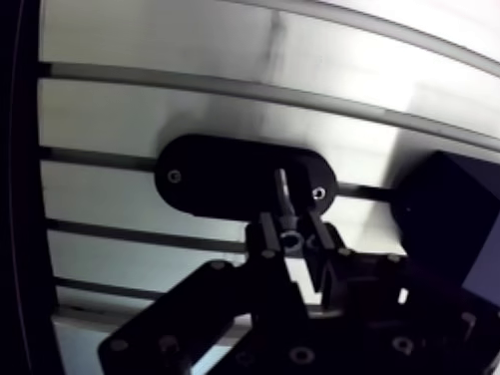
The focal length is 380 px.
Toward the black oval bolt holder seen at (261, 184), the screw seen at (174, 175) needs a camera-frame move of 4.8 centimetres to the right, 0.5 centimetres down and 0.3 centimetres forward.
the location of the black oval bolt holder seen at (261, 184) relative to the screwed black plate seen at (213, 171), in camera left/right, up/down, forward/back: 2.7 centimetres to the right, 0.7 centimetres down and 0.3 centimetres forward
